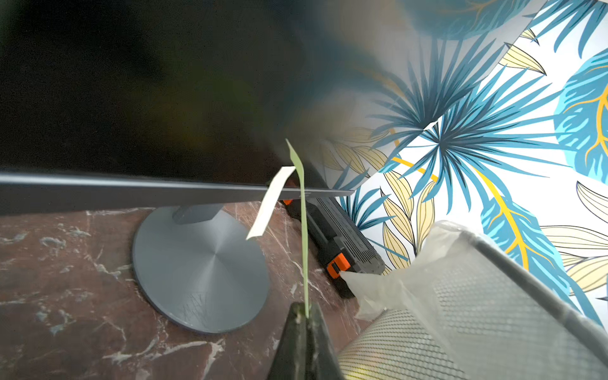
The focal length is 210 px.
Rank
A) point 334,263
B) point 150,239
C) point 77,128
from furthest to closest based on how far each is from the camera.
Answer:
point 334,263
point 150,239
point 77,128

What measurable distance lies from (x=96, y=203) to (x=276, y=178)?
10.4cm

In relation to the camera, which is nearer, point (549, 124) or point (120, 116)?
point (120, 116)

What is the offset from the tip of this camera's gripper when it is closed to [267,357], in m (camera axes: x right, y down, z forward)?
(-0.047, 0.155, 0.181)

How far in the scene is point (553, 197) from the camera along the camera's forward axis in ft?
1.776

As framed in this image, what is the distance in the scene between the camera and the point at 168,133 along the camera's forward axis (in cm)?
8.0

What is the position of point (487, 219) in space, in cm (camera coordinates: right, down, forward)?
(52.0, 8.1, 60.2)

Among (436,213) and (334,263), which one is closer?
(334,263)

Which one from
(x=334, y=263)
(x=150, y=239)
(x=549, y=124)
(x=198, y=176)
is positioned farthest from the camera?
(x=549, y=124)

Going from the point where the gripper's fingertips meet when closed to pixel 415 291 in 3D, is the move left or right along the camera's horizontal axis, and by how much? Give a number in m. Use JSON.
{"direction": "right", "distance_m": 0.083}

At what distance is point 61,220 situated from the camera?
0.218 metres

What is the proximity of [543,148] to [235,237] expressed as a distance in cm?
80.0

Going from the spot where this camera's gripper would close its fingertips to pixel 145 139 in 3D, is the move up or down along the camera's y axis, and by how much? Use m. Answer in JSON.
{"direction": "up", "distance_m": 0.067}

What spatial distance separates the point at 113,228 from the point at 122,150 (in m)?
0.243

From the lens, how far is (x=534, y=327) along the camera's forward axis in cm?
10.4

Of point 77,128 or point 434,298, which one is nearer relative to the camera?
point 77,128

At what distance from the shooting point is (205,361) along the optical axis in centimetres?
22.4

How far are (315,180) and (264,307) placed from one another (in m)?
0.216

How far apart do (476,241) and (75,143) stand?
22.1 cm

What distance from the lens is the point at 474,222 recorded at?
24.22 inches

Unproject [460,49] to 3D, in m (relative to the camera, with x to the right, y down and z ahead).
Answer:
(0.152, -0.126, 0.205)

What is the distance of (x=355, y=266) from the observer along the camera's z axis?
19.90 inches

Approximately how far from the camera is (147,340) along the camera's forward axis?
0.663ft

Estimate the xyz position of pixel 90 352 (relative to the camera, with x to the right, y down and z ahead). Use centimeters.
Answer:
(-17.2, 12.4, 17.2)

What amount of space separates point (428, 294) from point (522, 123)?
72.7 cm

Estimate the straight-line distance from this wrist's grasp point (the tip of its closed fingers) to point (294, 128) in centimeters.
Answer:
9.2

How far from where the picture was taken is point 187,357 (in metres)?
0.215
